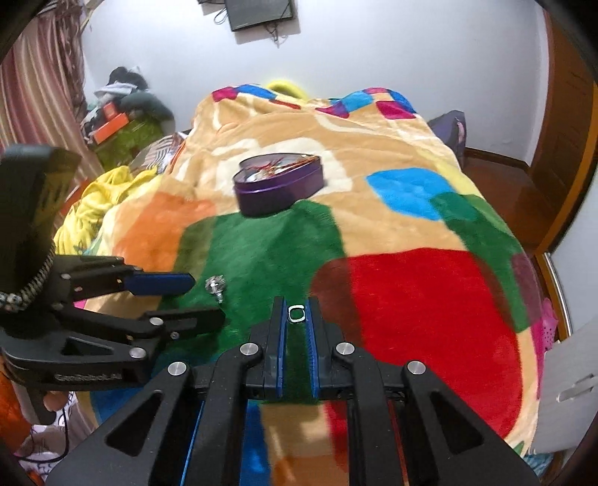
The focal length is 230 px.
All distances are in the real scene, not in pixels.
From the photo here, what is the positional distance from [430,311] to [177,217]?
0.807 ft

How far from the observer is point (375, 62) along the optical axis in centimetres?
99.4

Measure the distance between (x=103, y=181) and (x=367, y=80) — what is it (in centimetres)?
146.7

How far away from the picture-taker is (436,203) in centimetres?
19.7

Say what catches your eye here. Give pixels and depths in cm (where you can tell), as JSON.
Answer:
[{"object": "colourful plush blanket", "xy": [411, 299], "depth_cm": 13.2}, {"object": "small silver ring", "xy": [296, 313]}]

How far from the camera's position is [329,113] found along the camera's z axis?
0.681m

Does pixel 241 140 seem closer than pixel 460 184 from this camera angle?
No

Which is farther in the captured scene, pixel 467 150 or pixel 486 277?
pixel 467 150

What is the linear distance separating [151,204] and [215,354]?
0.200m

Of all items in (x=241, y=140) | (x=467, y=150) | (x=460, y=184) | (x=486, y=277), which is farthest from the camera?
(x=467, y=150)

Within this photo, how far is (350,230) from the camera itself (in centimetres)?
18.1

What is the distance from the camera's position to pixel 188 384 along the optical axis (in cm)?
6.2

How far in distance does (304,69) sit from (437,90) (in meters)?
0.871

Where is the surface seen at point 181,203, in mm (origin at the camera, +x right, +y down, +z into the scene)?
(-137, -55, 264)

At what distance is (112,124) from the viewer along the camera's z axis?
105.0cm

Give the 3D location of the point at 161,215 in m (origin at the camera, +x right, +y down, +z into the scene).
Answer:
(-0.138, -0.034, 0.218)

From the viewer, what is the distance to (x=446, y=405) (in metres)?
0.046

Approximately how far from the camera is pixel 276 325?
9.4cm
